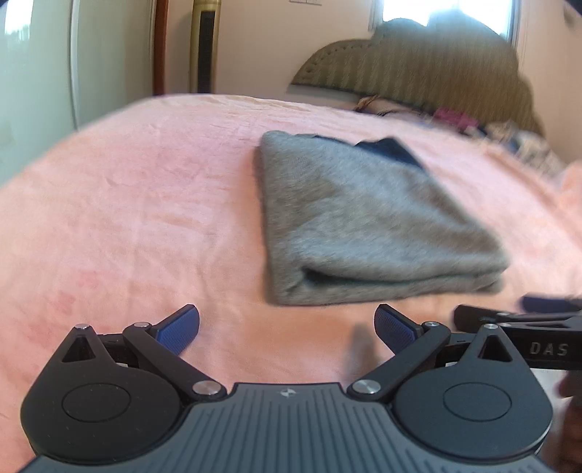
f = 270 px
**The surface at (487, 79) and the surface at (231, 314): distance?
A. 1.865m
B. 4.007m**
A

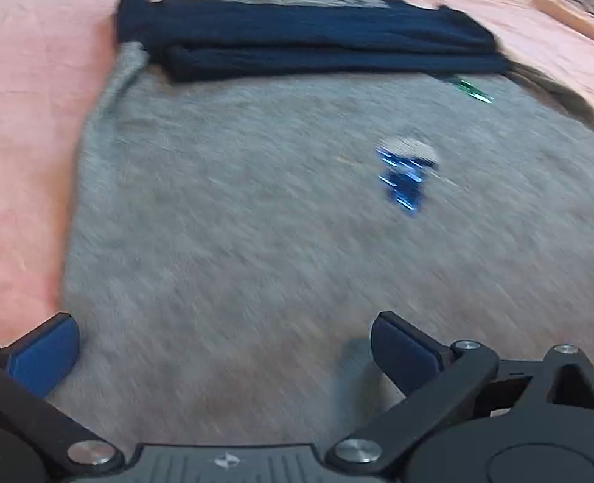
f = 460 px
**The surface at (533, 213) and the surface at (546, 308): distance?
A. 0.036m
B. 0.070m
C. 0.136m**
B

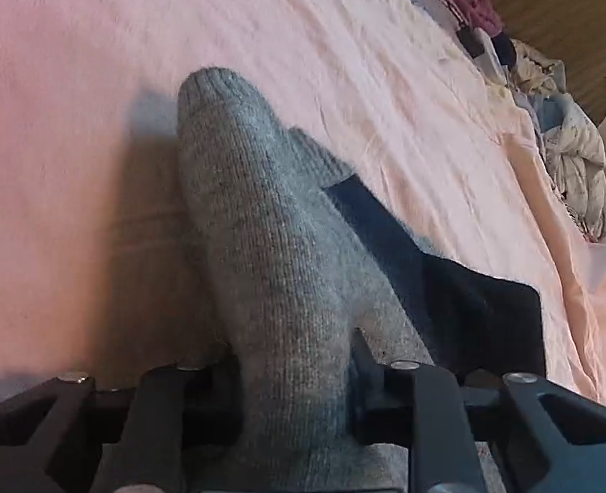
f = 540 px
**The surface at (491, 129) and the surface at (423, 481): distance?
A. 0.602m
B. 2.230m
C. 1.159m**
A

